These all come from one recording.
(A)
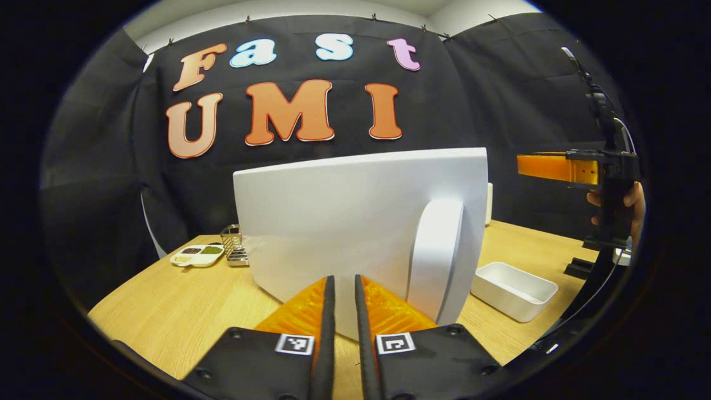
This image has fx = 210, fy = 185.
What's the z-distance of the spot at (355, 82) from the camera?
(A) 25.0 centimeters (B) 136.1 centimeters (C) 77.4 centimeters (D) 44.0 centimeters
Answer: C
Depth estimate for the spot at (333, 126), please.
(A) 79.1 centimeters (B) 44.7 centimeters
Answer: A
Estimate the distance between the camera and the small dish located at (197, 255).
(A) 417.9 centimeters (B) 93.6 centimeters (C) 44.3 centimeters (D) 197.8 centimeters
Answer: C
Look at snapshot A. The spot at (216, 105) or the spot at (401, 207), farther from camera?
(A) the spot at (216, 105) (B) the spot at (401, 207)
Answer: A
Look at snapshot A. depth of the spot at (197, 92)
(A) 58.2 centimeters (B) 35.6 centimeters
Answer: A
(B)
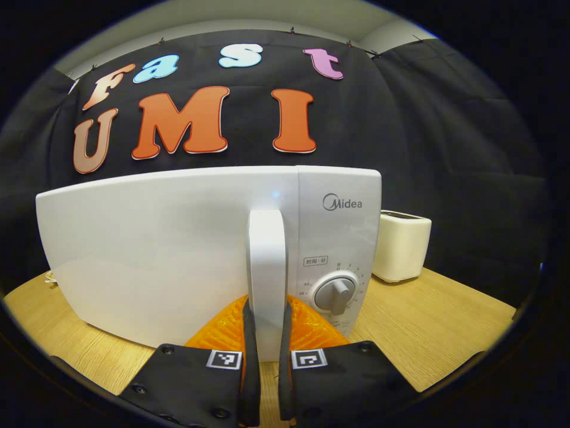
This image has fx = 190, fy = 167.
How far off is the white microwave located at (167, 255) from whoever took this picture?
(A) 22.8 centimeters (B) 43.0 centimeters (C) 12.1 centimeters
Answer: C
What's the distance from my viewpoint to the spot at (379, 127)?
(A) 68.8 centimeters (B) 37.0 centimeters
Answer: A
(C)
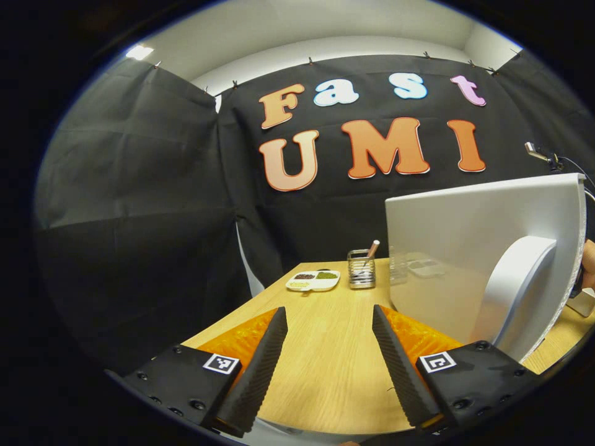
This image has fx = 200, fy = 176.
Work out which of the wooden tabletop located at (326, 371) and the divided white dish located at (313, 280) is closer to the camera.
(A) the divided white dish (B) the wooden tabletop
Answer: B
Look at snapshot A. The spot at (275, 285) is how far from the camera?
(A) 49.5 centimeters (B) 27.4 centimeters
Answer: B
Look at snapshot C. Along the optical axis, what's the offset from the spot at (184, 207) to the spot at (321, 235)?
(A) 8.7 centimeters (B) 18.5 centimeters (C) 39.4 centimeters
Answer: B
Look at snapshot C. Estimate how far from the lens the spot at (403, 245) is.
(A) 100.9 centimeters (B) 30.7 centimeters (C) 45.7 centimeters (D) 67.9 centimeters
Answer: B
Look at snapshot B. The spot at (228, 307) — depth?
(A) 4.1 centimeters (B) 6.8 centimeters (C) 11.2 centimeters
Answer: C
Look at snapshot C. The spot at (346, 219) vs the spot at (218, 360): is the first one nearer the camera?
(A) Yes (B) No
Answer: B
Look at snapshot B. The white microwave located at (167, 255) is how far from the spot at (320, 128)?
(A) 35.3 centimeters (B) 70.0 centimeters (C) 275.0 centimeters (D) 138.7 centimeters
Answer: B
